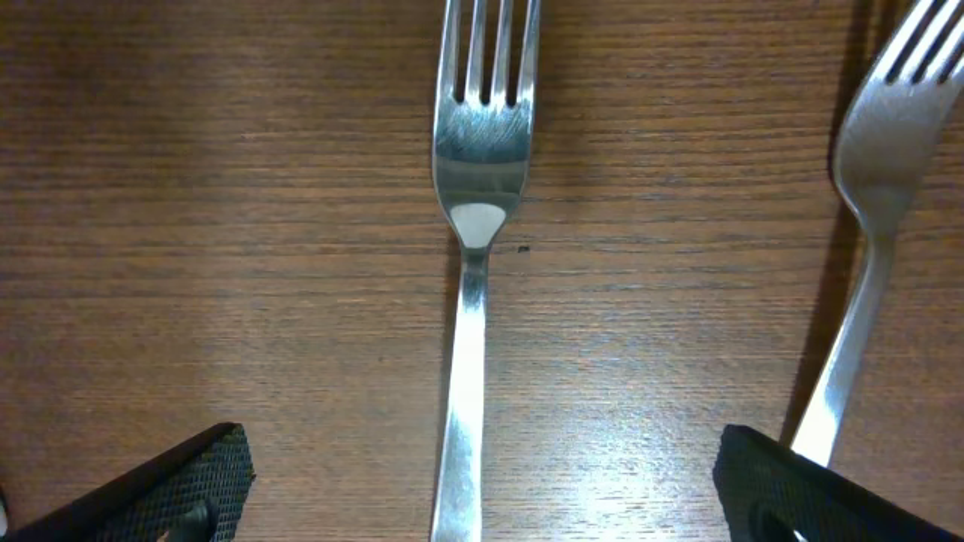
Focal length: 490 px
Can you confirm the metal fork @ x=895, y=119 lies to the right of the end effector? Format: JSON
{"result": true}
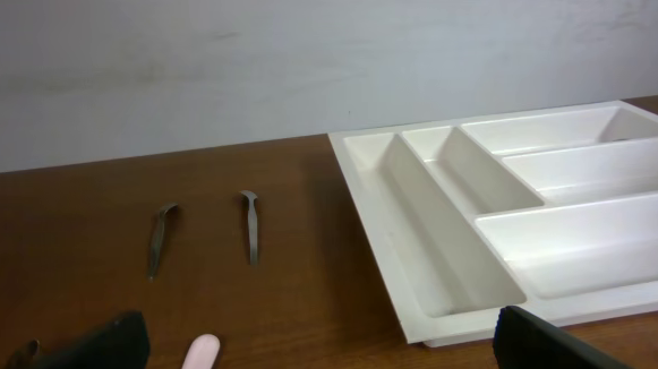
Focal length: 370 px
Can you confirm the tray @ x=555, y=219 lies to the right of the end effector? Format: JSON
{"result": true}
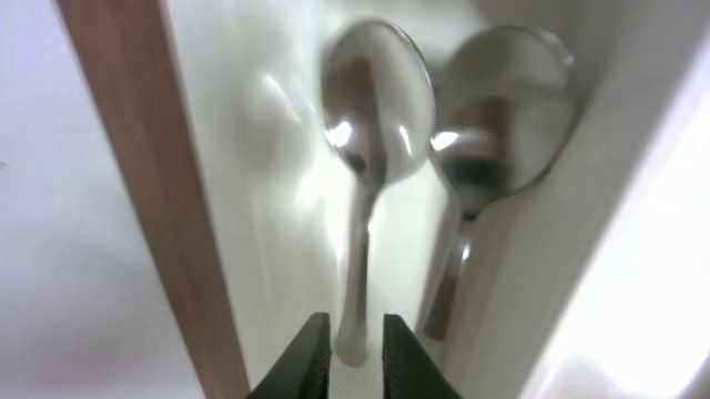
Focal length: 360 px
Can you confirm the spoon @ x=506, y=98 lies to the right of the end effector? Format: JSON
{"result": true}
